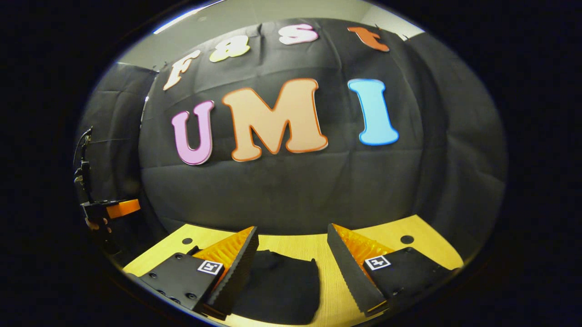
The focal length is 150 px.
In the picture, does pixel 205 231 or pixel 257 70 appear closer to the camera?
pixel 257 70

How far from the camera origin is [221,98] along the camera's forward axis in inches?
18.96

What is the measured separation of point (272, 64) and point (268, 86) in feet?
0.46

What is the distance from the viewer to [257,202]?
54.8 cm

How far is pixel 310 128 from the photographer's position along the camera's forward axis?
0.46 metres

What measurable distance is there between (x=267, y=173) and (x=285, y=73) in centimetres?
43.4

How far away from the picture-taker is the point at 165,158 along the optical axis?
583mm

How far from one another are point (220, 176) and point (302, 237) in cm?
41.3

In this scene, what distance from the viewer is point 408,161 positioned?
16.57 inches

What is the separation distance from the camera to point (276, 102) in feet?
1.50

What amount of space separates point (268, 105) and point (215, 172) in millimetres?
353

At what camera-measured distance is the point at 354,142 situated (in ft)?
1.47

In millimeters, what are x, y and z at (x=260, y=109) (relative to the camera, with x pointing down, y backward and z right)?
(-270, -471, -93)

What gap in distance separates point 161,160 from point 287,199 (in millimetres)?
714

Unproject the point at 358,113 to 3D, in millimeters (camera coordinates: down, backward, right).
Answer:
(-244, -424, 239)

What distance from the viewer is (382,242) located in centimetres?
37.5

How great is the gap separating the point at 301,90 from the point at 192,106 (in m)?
0.48

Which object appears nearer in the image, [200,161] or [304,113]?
[304,113]

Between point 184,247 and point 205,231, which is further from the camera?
point 205,231

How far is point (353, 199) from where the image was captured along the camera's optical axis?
19.17 inches

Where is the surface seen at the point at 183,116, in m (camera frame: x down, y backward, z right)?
(-0.323, -0.519, -0.480)
